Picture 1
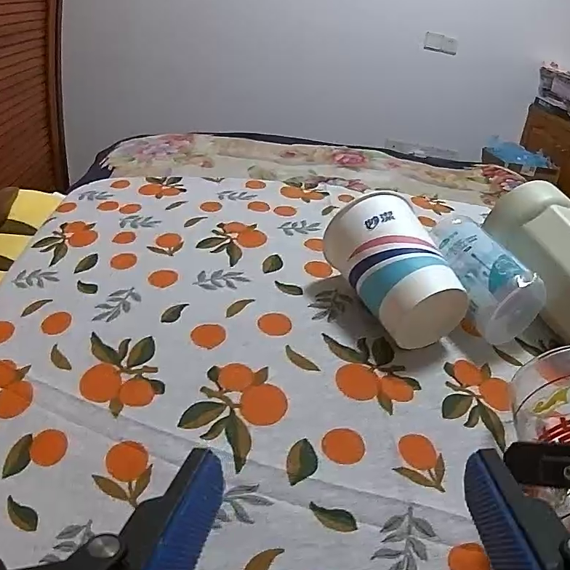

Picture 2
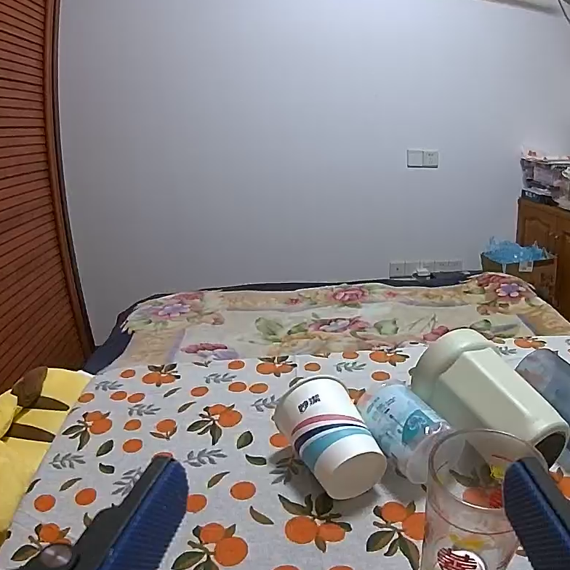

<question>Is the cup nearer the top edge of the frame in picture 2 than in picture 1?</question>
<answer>no</answer>
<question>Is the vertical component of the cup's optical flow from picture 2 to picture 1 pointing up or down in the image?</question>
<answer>up</answer>
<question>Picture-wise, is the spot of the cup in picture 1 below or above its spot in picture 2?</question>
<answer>above</answer>
